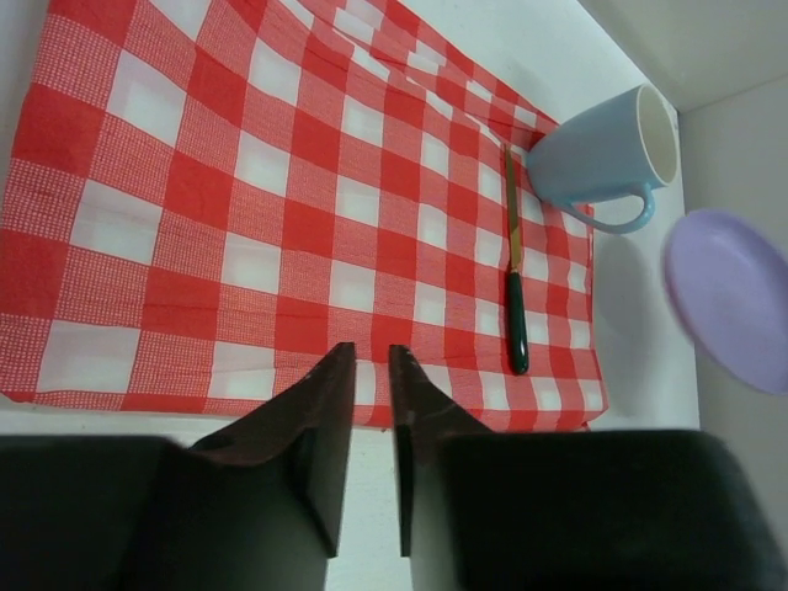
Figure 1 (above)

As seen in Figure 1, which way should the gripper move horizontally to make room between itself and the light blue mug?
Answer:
Left
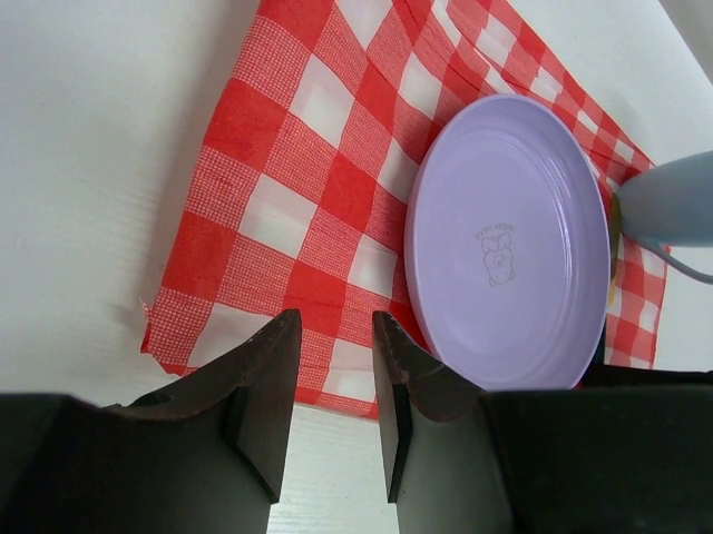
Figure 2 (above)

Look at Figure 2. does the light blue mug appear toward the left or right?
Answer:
Right
